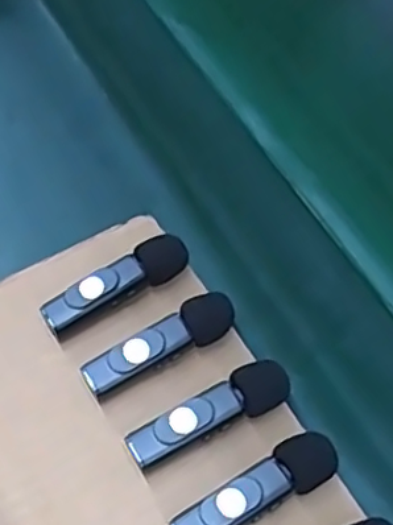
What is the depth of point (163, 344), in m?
0.297
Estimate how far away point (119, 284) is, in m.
0.311
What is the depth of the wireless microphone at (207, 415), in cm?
29.0
